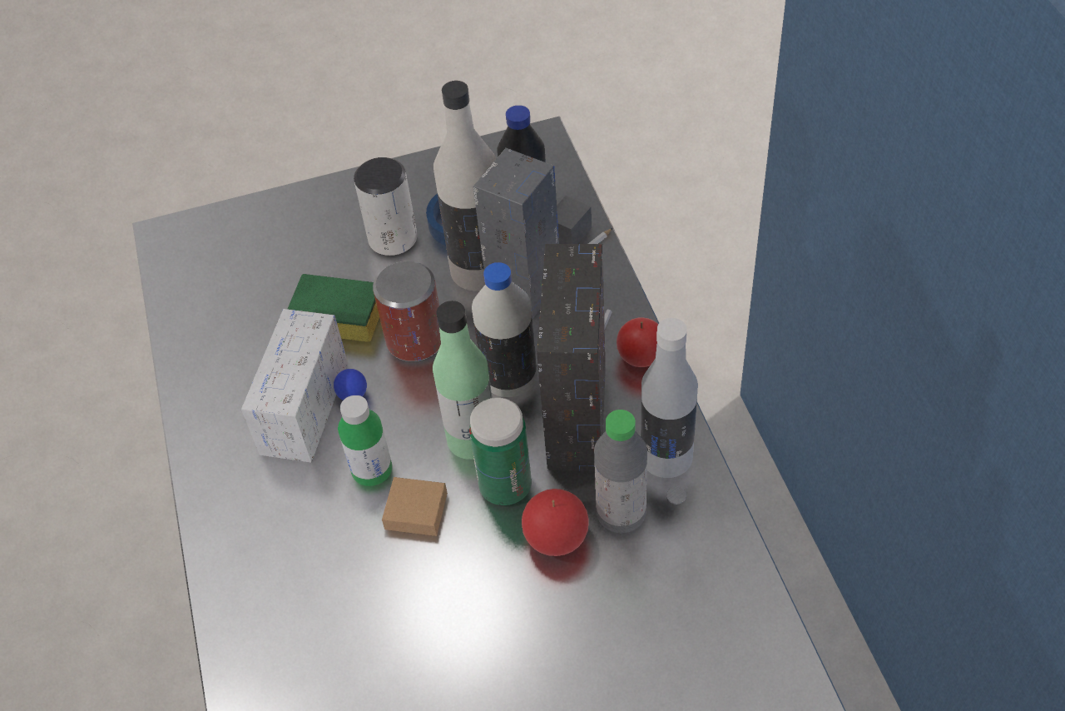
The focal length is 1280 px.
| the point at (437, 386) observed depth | 4.6 feet |
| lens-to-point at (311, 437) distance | 4.9 feet |
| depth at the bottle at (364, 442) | 4.6 feet |
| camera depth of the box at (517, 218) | 4.9 feet |
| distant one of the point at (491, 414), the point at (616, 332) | The point at (616, 332) |
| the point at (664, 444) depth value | 4.6 feet |
